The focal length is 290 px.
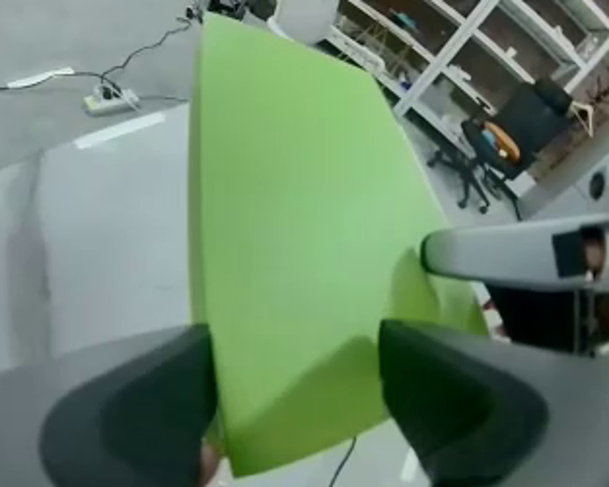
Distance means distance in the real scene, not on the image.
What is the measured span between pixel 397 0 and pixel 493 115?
1487 millimetres

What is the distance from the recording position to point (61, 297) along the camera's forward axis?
0.817 feet

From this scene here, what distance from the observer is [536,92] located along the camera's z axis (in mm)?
1749

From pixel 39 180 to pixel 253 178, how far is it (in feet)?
1.141

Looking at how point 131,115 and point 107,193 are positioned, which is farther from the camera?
point 131,115

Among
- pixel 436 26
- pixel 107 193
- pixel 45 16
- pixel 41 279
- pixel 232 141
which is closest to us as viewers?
pixel 232 141

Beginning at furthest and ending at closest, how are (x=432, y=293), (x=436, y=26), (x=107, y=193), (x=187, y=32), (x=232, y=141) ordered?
(x=436, y=26), (x=187, y=32), (x=107, y=193), (x=432, y=293), (x=232, y=141)

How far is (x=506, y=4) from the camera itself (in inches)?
68.86

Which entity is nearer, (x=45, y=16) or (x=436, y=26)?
(x=45, y=16)

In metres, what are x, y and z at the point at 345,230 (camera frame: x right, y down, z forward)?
(0.017, -0.005, 0.121)

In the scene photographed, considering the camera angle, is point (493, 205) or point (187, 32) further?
point (493, 205)

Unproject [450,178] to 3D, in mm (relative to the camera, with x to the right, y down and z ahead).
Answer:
(1219, -505, 2261)

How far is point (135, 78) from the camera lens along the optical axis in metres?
1.008

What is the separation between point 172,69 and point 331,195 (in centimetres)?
146.7

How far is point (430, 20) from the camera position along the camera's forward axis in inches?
86.45

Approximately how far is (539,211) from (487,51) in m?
1.678

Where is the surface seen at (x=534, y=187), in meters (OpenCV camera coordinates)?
(2.578, -0.506, 2.785)

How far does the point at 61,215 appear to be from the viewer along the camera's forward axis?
0.280 meters

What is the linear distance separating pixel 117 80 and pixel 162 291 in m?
1.124

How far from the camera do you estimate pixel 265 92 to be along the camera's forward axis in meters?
0.120

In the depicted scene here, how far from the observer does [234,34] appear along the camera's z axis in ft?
0.398

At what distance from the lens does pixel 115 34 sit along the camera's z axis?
1.069m

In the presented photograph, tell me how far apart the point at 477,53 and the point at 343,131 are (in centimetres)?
323.1
